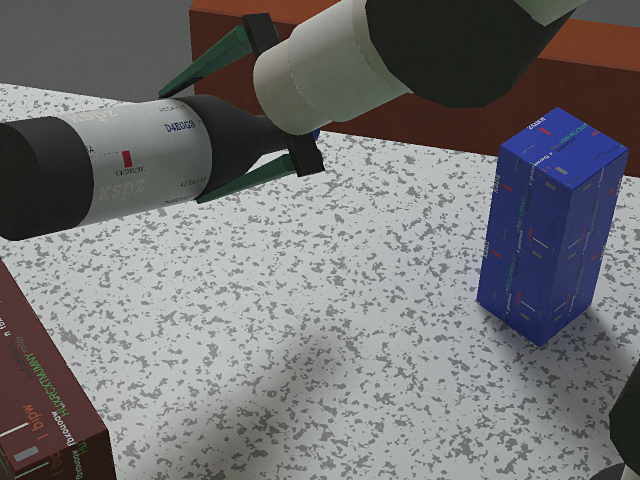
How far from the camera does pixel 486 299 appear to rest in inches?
42.33

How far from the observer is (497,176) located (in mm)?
984

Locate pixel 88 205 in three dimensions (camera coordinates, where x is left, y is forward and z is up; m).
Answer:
(0.150, 0.814, 0.022)

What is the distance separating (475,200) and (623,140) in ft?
3.54

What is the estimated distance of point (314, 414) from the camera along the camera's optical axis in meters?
1.00

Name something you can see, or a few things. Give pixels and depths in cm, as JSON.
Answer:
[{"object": "bottle", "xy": [123, 161], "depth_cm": 82.8}]

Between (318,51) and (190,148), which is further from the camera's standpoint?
(190,148)

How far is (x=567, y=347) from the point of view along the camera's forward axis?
105.5cm

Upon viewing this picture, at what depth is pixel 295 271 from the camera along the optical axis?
111.3cm

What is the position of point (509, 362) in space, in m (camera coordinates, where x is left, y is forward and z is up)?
(-0.157, 1.042, -0.101)

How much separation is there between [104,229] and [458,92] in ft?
1.69

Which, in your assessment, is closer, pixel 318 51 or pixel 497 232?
pixel 318 51

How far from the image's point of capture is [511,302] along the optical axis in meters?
1.05

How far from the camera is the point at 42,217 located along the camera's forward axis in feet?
2.58

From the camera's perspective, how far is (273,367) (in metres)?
1.03

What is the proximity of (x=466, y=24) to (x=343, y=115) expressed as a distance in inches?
5.35

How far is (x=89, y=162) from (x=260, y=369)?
0.959ft

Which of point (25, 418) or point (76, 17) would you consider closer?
point (25, 418)
